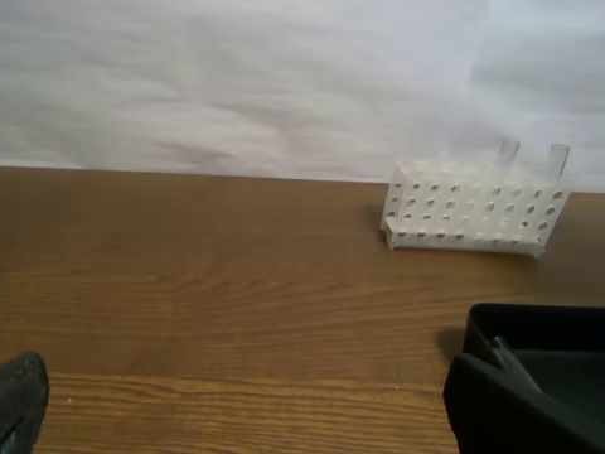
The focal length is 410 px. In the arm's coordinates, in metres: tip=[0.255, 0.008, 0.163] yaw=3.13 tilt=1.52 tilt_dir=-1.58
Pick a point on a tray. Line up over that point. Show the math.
Tray: pixel (567, 334)
Spot straight below the gripper: below the image
Offset right in the image ≈ 0.266 m
Offset up in the image ≈ 0.188 m
Image right, in the arm's axes = (cos(yaw), sin(yaw)) = (cos(3.13), sin(3.13)) = (-1.000, 0.012)
Image up, in the arm's axes = (-sin(yaw), cos(yaw)) = (-0.012, -1.000)
Move = offset right × image right + offset up × image up = 0.266 × (-1.000, 0.012) + 0.188 × (-0.012, -1.000) = (-0.268, -0.185) m
Target = tip + move = (0.255, 0.008) + (-0.268, -0.185) = (-0.013, -0.177) m
Distance to move = √((-0.268)² + (-0.185)²) = 0.326 m
Lined up before moving (within 0.02 m)? 0.326 ≥ 0.02, so no
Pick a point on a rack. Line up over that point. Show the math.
Rack: pixel (474, 206)
Spot straight below the gripper: below the image
Offset right in the image ≈ 0.248 m
Offset up in the image ≈ 0.345 m
Image right, in the arm's axes = (cos(yaw), sin(yaw)) = (cos(3.13), sin(3.13)) = (-1.000, 0.012)
Image up, in the arm's axes = (-sin(yaw), cos(yaw)) = (-0.012, -1.000)
Move = offset right × image right + offset up × image up = 0.248 × (-1.000, 0.012) + 0.345 × (-0.012, -1.000) = (-0.252, -0.342) m
Target = tip + move = (0.255, 0.008) + (-0.252, -0.342) = (0.003, -0.334) m
Distance to move = √((-0.252)² + (-0.342)²) = 0.425 m
Lined up before moving (within 0.02 m)? 0.425 ≥ 0.02, so no
